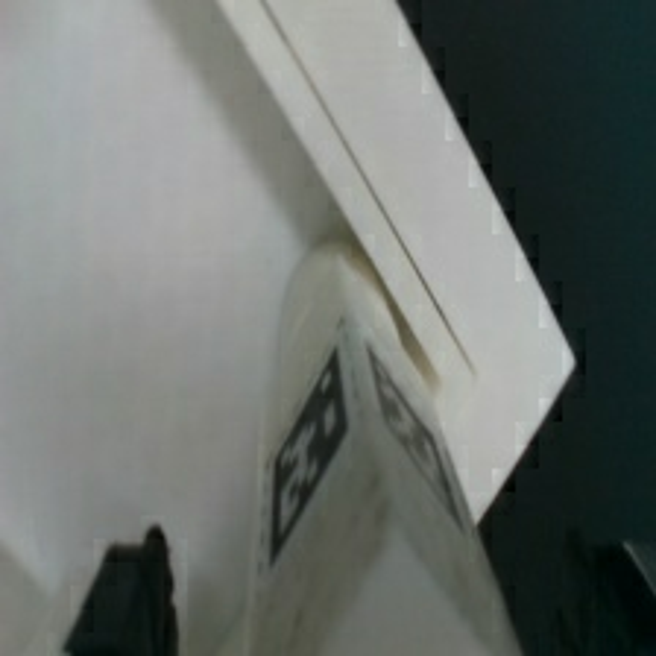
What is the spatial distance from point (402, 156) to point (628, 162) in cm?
8.5

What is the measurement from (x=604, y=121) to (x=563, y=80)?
0.016m

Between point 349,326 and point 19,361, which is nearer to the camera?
point 349,326

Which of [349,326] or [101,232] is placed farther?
[101,232]

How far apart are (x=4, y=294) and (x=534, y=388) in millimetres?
155

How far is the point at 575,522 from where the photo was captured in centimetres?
17.3

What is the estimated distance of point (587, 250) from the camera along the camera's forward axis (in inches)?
5.98

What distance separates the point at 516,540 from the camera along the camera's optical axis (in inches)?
6.80

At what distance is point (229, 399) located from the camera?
0.151 metres

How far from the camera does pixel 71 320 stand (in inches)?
5.59

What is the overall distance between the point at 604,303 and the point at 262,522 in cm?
12.7

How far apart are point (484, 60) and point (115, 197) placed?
4.36 inches

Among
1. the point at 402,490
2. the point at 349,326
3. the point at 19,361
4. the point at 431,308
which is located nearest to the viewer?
the point at 402,490

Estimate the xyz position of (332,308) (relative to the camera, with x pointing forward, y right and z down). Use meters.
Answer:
(0.106, 0.000, -0.002)

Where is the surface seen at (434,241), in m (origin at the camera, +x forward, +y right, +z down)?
(0.117, 0.026, -0.012)

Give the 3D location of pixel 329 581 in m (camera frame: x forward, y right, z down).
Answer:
(0.062, 0.000, 0.019)

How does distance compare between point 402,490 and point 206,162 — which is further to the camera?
point 206,162

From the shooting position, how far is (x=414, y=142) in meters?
0.112

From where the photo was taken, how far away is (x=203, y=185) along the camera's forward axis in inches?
5.38

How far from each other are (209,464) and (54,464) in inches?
1.93

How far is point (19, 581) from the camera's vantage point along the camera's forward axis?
158 millimetres

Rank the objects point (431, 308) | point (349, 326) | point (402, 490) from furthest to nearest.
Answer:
1. point (431, 308)
2. point (349, 326)
3. point (402, 490)

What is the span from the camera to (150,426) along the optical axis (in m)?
0.151
